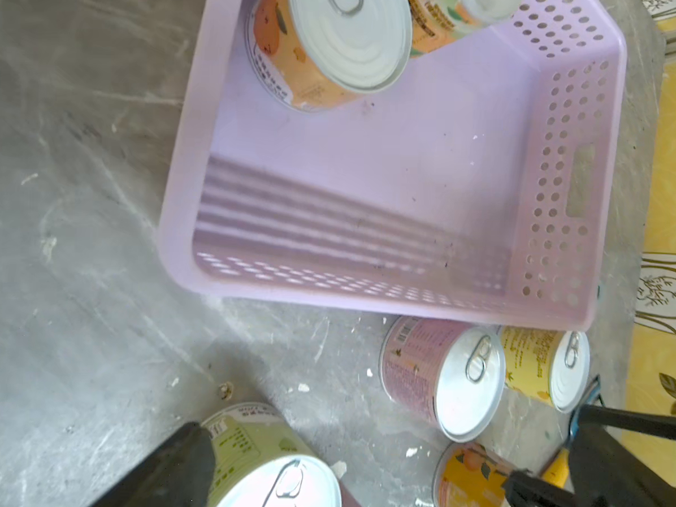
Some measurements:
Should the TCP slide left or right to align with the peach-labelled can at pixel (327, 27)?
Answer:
Left
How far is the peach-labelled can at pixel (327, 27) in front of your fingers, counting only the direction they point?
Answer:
Approximately 147 millimeters
